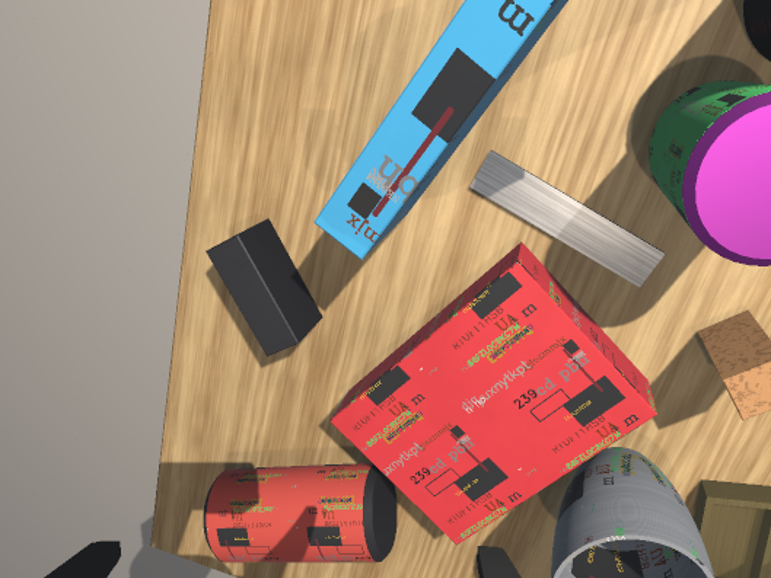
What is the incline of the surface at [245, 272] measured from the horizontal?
Approx. 0°
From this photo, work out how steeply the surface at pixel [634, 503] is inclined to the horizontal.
Approx. 88°
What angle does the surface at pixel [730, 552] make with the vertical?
Approx. 90°
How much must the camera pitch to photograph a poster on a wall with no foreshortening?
Approx. 67°
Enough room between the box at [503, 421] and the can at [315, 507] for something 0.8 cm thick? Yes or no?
Yes
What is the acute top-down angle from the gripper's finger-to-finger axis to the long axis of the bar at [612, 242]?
Approx. 28°
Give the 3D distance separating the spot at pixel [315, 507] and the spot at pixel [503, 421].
Approx. 13.7 cm
